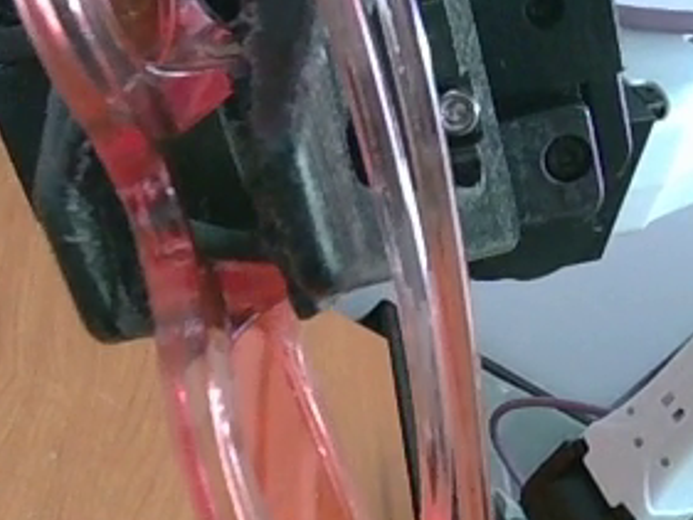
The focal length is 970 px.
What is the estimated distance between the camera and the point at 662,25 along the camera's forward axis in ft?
0.997

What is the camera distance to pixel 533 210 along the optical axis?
0.157 metres

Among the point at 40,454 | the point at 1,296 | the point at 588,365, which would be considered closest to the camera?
the point at 40,454

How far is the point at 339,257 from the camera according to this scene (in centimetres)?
8.2

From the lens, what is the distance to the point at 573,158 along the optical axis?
0.511 feet

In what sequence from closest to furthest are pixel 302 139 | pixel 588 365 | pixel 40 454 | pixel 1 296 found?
pixel 302 139 → pixel 40 454 → pixel 1 296 → pixel 588 365

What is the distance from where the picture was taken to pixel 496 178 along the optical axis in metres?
0.144

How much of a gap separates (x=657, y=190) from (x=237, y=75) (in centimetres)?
23.9

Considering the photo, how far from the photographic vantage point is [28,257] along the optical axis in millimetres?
600

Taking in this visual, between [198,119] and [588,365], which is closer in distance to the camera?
[198,119]

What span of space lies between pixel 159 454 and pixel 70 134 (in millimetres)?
485

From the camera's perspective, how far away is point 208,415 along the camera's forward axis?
8.3 centimetres

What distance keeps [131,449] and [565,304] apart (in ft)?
1.559

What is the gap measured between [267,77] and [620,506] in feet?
1.585

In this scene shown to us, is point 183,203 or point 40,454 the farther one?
point 40,454

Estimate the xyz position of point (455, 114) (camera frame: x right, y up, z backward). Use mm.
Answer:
(16, 21, -140)

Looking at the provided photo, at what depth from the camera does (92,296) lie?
8.1 cm

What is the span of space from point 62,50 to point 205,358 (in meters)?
0.027

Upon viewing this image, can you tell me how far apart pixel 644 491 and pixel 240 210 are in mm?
468

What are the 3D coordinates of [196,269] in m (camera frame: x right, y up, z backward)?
(-0.013, -0.001, -0.082)

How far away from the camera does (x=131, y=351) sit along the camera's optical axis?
596 mm

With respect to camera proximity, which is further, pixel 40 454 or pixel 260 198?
pixel 40 454

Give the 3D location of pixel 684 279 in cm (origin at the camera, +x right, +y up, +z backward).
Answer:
(31.0, -1.8, -87.3)
